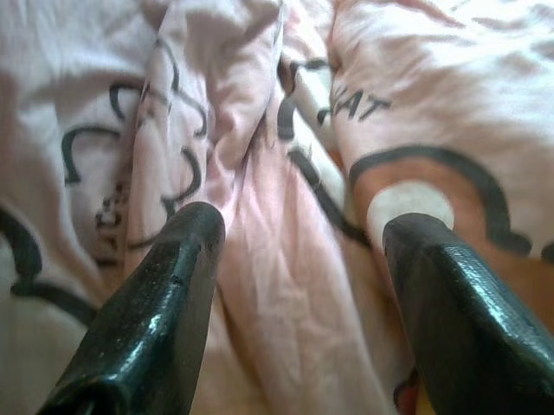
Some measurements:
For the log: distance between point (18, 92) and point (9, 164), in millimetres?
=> around 33 millimetres
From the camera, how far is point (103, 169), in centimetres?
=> around 17.9 centimetres
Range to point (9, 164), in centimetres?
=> around 15.7 centimetres
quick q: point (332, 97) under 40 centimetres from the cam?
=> yes
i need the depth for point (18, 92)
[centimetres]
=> around 15.8 centimetres
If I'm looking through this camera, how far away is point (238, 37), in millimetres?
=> around 238 millimetres
